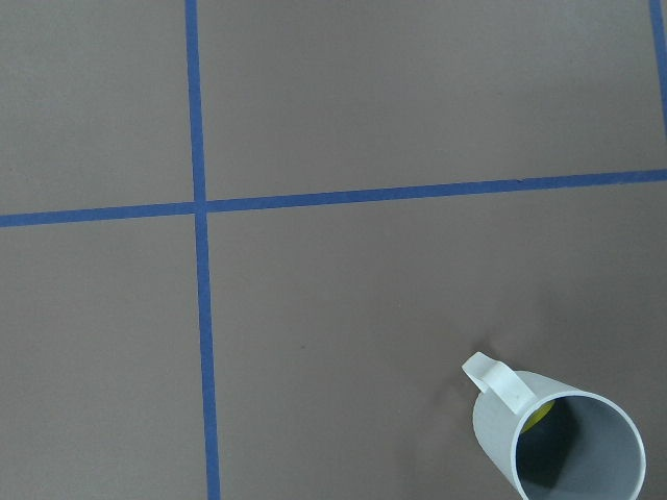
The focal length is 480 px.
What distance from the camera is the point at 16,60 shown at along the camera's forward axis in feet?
1.357

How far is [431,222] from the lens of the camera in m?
0.402

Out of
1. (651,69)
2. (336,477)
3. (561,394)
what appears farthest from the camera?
(651,69)

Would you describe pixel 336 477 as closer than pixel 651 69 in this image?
Yes

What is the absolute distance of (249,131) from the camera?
40.8 cm

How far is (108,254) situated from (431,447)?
12.03 inches

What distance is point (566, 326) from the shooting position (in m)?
0.394

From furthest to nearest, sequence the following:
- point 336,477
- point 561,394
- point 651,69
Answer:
point 651,69
point 336,477
point 561,394

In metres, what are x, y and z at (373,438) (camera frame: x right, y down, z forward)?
(0.032, 0.148, 0.387)

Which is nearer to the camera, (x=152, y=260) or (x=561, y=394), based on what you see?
(x=561, y=394)

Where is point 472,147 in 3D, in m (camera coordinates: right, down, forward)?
(0.116, -0.089, 0.407)

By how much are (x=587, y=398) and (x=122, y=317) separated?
13.70 inches

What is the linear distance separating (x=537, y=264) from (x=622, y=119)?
0.145 m

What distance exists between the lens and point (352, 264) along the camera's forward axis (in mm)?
399

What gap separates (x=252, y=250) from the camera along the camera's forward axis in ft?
1.312

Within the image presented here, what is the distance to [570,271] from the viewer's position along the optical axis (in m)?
0.398

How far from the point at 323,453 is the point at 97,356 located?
19.9 cm

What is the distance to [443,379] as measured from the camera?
39.1cm

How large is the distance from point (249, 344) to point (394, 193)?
0.172 meters

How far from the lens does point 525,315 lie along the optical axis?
1.296 ft

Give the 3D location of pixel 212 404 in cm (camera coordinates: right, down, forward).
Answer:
(-9.8, 12.2, 39.0)

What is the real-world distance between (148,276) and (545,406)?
31.5 centimetres
